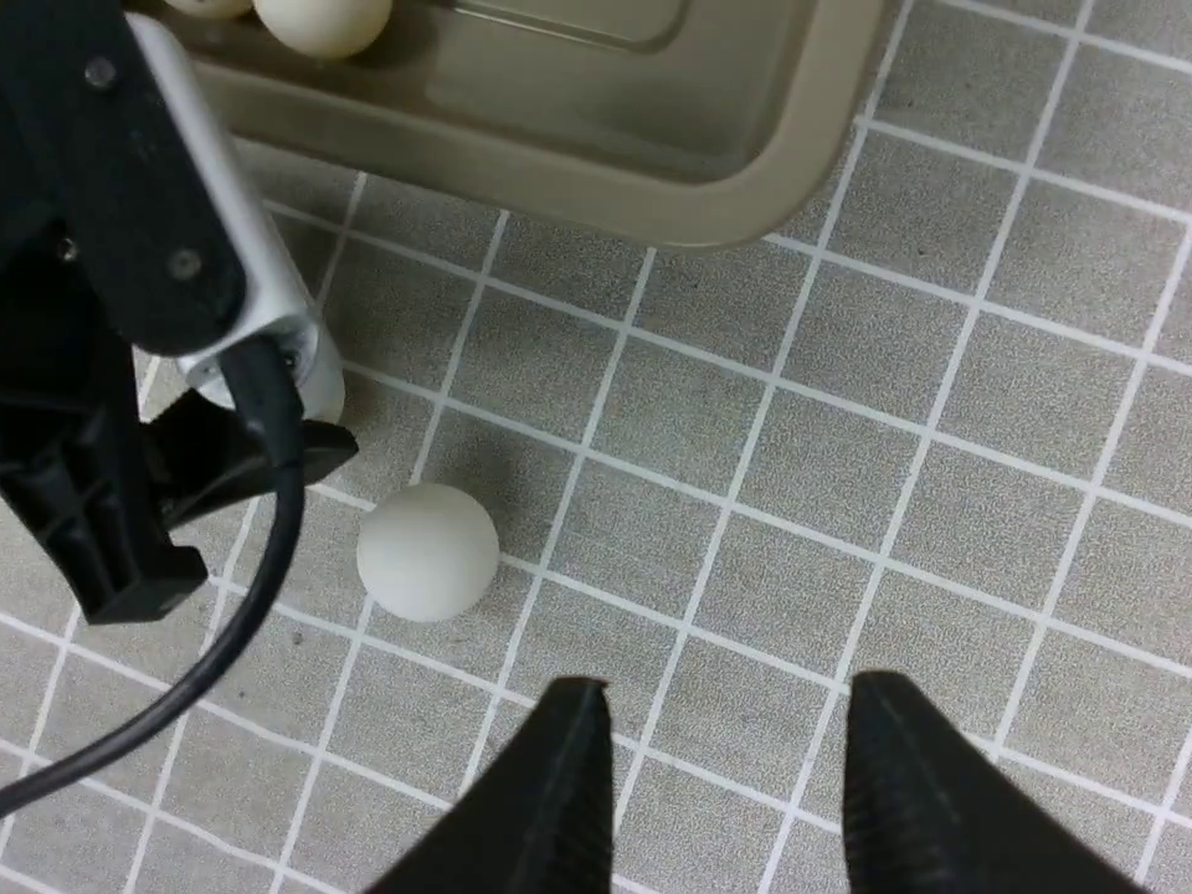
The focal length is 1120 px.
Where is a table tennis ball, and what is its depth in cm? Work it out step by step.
Position in the image: (427, 538)
Edges: (359, 539), (495, 566)
Span in the image = sqrt((495 - 359)^2 + (566 - 539)^2) = 139 px
Physical span ≈ 4.0 cm
Distance from the camera = focal length * physical span / span in the image = 1120 * 4.0 / 139 = 32.2 cm
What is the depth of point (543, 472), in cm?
35.4
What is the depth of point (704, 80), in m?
0.344
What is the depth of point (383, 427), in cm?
36.3
